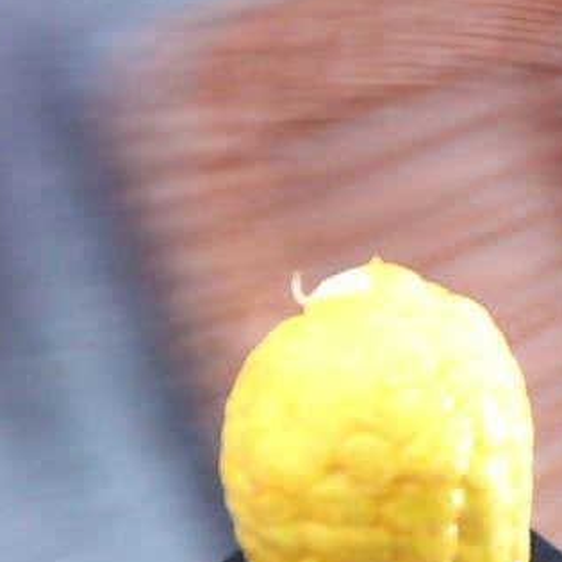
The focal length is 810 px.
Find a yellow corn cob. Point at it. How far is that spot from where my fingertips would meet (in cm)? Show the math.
Where the fingertips would meet: pixel (396, 553), depth ≈ 13.3 cm
Yellow corn cob: pixel (377, 441), depth ≈ 10.0 cm
Ahead = object depth − fingertip depth = 10.0 − 13.3 = -3.3 cm
Right of the fingertips ≈ -0.2 cm
Down from the fingertips ≈ -2.1 cm
Total distance = √(ahead² + right² + down²) = √((-3.3)² + (-0.2)² + (-2.1)²) = 3.9 cm
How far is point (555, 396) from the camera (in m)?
0.378
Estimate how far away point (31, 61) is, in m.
0.341
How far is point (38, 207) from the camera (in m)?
0.332
